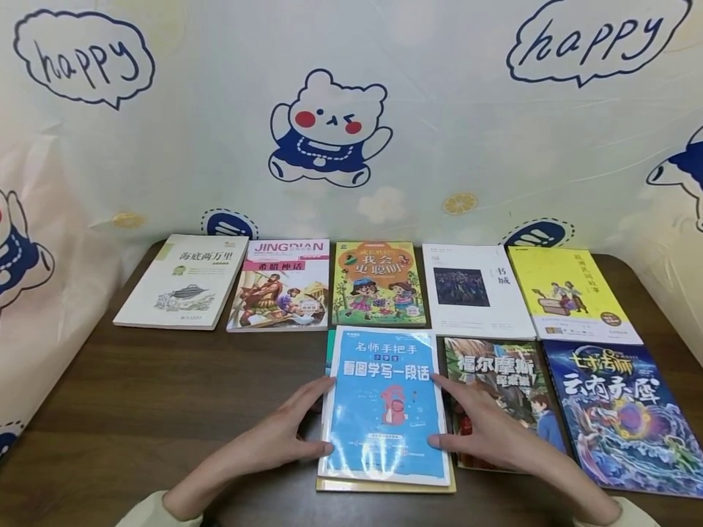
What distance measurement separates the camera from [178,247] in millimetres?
728

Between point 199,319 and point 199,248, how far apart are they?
0.681 feet

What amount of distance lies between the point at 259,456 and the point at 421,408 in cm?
21.5

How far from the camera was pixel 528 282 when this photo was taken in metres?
0.660

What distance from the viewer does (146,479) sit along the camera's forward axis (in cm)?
42.9

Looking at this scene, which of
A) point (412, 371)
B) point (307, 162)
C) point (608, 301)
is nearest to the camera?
point (412, 371)

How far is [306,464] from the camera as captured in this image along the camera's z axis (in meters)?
0.450

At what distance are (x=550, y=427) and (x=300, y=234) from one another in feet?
1.853

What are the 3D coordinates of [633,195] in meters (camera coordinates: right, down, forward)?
(0.497, -0.133, 0.603)

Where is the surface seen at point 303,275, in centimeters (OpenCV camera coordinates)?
(-9.4, 2.7, 66.9)

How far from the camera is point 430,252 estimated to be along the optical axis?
730 millimetres

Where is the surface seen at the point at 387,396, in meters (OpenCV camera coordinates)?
(0.049, 0.205, 0.476)

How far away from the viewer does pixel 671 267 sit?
61.1 centimetres

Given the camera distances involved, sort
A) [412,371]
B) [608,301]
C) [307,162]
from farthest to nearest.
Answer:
[608,301]
[307,162]
[412,371]

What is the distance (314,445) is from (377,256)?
40.9 centimetres

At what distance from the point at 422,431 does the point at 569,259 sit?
20.09 inches

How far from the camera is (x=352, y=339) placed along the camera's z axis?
21.24 inches

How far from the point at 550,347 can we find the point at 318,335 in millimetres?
384

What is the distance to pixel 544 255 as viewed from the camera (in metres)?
0.715

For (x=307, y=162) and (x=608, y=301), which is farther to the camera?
(x=608, y=301)

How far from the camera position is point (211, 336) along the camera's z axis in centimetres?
58.1

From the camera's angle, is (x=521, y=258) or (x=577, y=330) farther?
(x=521, y=258)

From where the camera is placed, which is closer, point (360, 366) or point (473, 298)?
point (360, 366)
